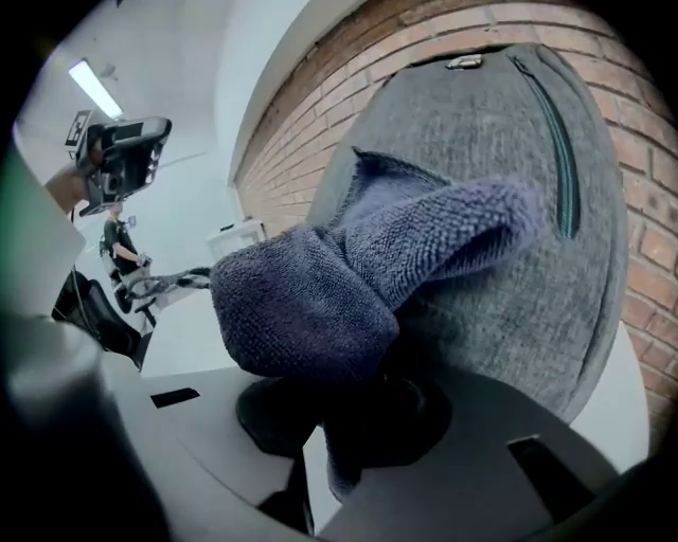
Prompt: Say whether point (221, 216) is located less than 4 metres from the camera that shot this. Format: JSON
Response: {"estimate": true}

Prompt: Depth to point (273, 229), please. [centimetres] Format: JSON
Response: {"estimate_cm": 124.4}

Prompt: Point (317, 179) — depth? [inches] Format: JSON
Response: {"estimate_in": 21.9}

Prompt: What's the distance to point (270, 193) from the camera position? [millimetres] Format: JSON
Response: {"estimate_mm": 1011}

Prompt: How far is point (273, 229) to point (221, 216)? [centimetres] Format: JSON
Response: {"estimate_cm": 214.9}

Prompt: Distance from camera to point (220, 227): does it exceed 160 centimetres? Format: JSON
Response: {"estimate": true}

